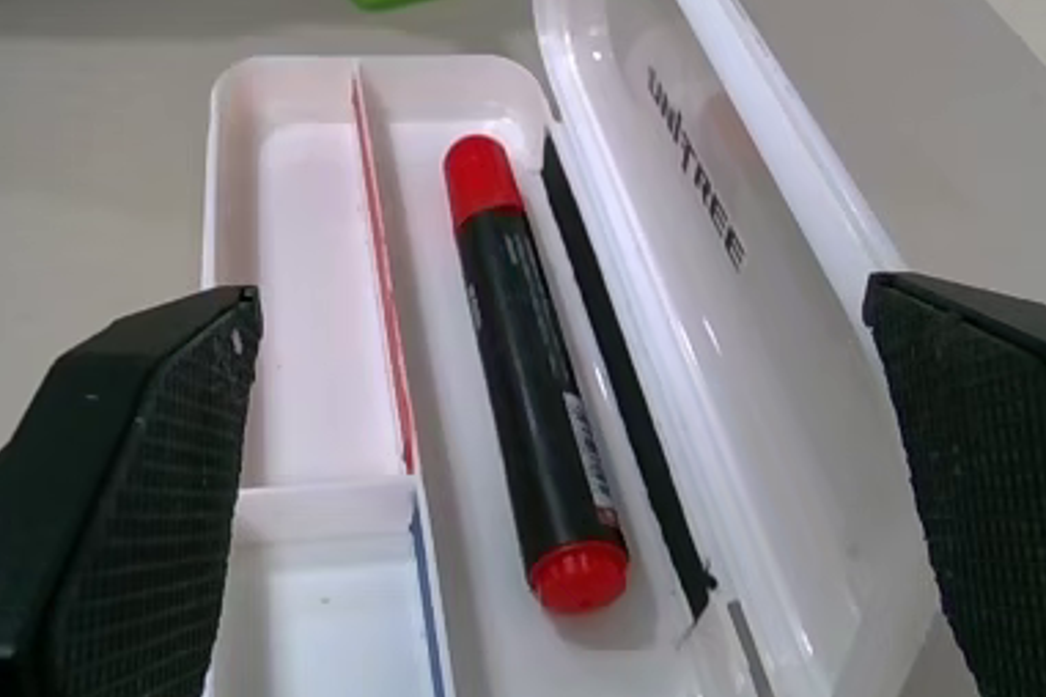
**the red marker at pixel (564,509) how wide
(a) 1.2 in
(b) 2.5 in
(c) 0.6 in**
c

